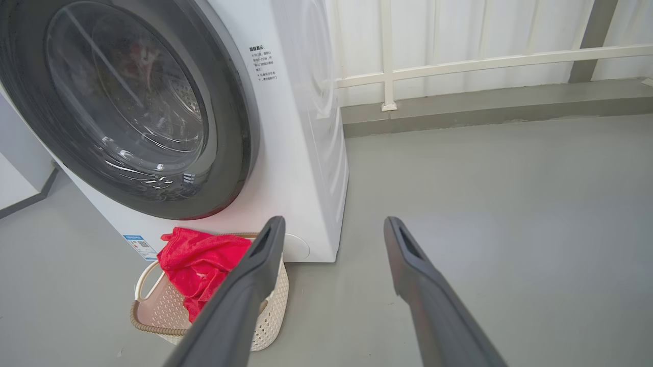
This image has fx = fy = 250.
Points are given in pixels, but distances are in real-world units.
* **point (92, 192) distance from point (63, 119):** 20.1 centimeters
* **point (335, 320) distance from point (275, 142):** 39.4 centimeters
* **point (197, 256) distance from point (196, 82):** 36.8 centimeters
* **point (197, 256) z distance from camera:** 56.1 centimeters
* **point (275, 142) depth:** 44.2 centimeters
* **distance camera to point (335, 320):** 54.4 centimeters
